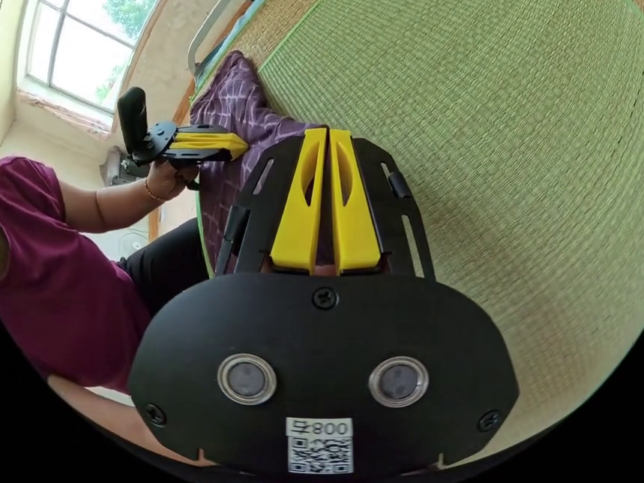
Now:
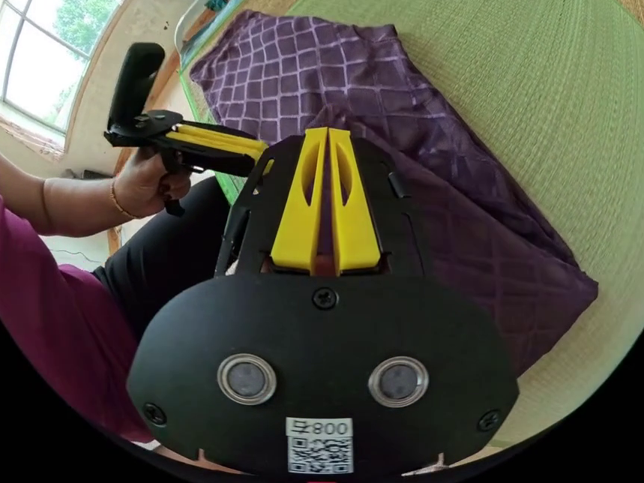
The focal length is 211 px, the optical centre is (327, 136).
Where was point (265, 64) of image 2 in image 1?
hidden
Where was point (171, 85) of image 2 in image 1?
hidden
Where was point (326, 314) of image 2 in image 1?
on the gripper
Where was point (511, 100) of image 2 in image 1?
hidden
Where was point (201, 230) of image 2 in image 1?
[189, 261]
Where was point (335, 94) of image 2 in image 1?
hidden
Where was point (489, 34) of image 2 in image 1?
[467, 175]
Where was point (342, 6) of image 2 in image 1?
[308, 70]
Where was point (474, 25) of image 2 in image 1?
[451, 149]
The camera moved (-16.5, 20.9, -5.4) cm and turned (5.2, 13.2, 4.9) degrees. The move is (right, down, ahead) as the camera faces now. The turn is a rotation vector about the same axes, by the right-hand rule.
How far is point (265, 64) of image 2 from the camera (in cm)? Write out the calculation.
In image 1: hidden, so can't triangulate
Depth by eye ≈ 40.1 cm
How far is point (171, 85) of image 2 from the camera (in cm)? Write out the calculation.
In image 1: hidden, so can't triangulate
Depth by eye ≈ 262.1 cm
